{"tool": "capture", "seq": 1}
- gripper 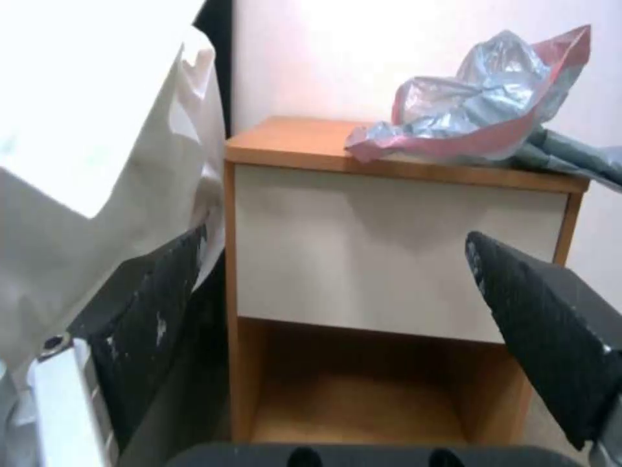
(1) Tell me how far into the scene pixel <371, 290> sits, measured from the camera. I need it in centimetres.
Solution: 36.0
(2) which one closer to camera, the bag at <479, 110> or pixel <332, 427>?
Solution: bag at <479, 110>
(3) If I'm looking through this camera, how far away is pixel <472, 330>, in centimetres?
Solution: 37.1
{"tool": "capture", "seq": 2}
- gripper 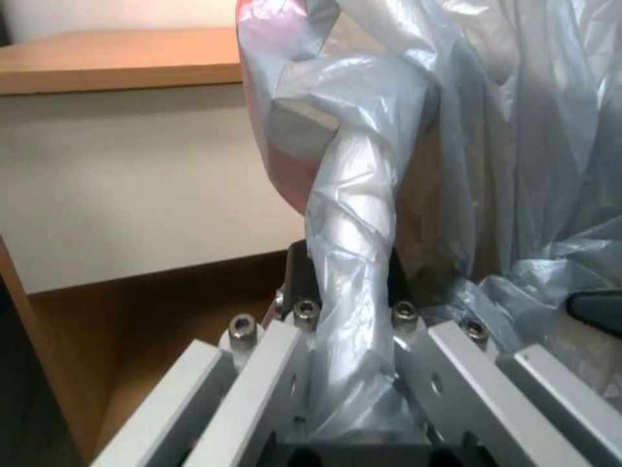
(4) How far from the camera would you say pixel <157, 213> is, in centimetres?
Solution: 30.8
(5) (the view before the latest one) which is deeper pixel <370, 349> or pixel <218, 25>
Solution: pixel <370, 349>
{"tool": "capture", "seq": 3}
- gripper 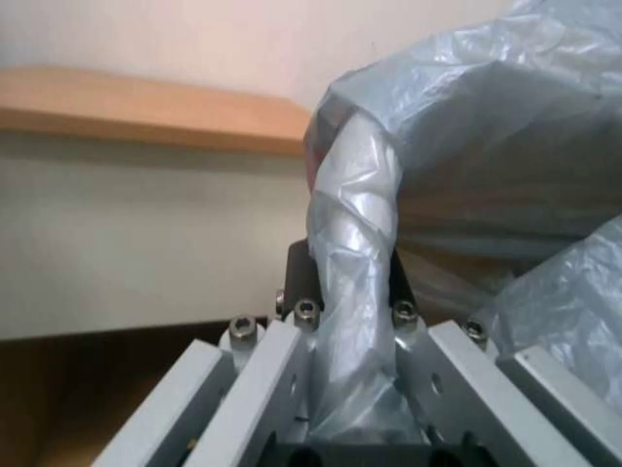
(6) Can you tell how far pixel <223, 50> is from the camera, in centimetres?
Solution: 57.5
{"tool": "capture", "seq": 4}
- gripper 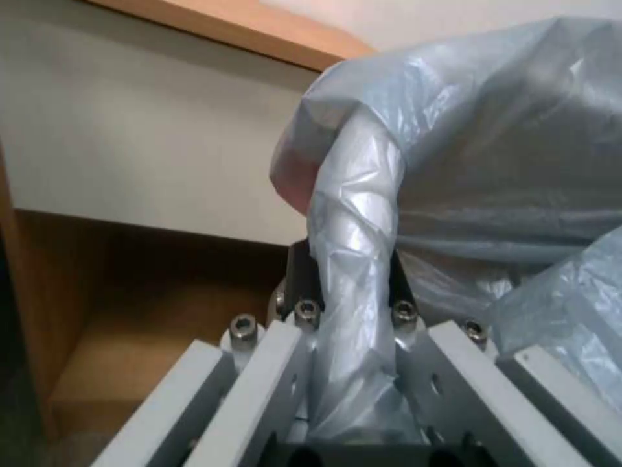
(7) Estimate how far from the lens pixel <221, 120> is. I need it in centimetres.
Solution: 27.6
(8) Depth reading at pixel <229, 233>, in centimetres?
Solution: 32.0
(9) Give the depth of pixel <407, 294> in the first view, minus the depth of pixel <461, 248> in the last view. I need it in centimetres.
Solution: 17.9
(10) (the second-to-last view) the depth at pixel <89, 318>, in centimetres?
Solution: 28.8
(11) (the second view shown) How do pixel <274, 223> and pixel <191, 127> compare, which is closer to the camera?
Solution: pixel <191, 127>
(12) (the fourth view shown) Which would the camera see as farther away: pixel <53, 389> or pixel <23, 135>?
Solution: pixel <53, 389>
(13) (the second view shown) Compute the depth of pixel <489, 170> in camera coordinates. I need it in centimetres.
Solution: 14.8
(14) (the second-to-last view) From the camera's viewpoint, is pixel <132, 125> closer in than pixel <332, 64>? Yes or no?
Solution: yes
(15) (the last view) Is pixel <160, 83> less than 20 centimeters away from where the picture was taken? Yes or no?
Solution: no
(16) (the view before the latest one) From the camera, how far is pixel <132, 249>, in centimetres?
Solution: 28.4
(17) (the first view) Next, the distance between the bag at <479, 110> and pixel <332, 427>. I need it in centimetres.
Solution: 46.0
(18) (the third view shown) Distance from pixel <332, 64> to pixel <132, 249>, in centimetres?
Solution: 49.2
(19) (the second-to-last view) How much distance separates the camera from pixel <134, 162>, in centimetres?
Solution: 26.2
